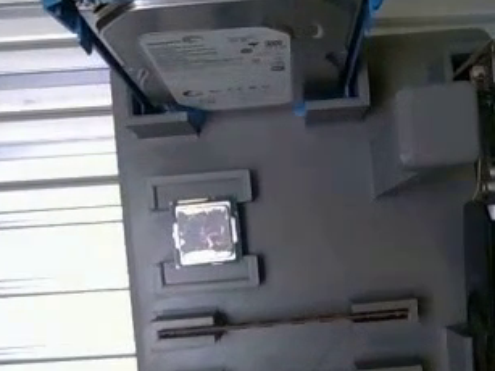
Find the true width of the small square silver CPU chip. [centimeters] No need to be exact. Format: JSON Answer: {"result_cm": 3}
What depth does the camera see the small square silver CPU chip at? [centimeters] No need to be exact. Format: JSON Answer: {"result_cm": 35}
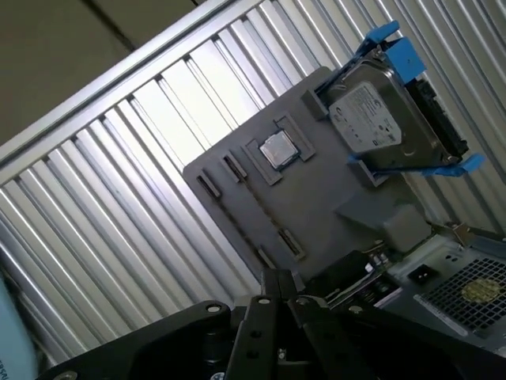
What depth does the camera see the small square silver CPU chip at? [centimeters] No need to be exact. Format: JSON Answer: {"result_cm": 34}
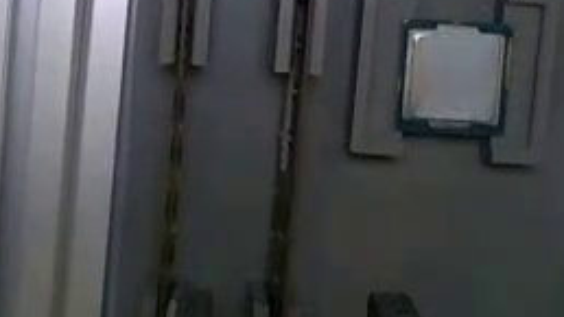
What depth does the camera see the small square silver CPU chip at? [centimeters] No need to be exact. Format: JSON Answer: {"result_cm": 28}
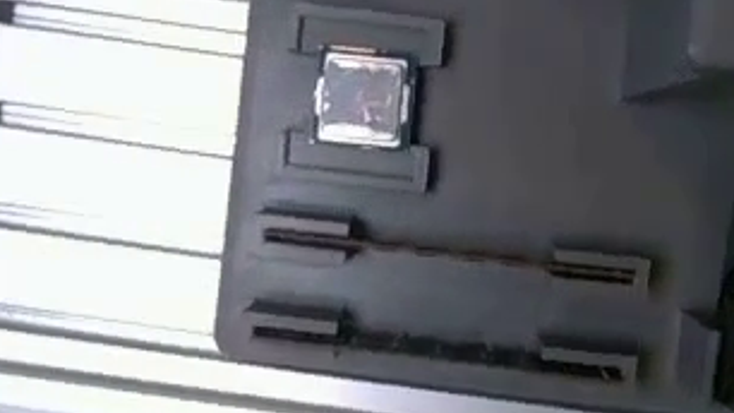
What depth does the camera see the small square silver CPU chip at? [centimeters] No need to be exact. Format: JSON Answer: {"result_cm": 35}
